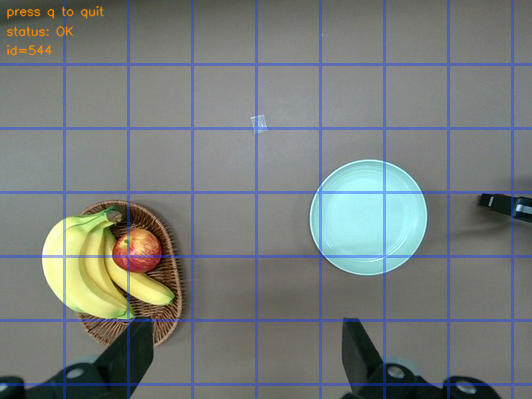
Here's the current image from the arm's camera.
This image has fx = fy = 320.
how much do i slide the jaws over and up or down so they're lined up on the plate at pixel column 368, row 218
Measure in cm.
18.5 centimeters right and 0.1 centimeters up.
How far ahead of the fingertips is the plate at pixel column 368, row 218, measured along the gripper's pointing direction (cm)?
40.1 centimeters.
